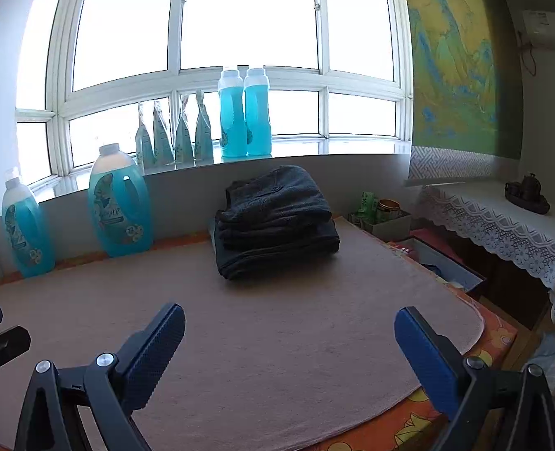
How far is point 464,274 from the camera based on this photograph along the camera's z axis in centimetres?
57.2

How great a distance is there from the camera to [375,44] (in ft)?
4.63

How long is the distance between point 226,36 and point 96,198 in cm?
122.5

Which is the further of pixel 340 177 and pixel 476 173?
pixel 476 173

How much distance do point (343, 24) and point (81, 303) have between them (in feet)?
6.46

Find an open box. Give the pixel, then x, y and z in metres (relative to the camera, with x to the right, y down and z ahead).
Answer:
(439, 259), at (0.504, 0.101, 0.676)

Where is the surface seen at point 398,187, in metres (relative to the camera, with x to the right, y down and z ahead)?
(0.454, -0.146, 0.880)

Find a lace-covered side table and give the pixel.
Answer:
(501,221)

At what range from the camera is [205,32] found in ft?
3.63

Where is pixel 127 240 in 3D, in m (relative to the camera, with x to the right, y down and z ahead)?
(-0.376, 0.035, 0.558)

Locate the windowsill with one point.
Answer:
(300, 147)

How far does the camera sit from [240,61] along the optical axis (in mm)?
1252

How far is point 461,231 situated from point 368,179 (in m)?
0.42

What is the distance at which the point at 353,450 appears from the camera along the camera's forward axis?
169 millimetres

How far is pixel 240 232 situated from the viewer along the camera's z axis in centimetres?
47.9

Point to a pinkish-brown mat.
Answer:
[286,304]

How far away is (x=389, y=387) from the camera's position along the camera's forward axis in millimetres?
233

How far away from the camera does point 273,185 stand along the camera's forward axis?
604mm

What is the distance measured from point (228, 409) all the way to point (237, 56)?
1562 millimetres

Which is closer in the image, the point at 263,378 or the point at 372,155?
the point at 263,378

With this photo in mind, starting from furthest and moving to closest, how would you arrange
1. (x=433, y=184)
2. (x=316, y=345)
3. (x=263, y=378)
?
(x=433, y=184) > (x=316, y=345) > (x=263, y=378)
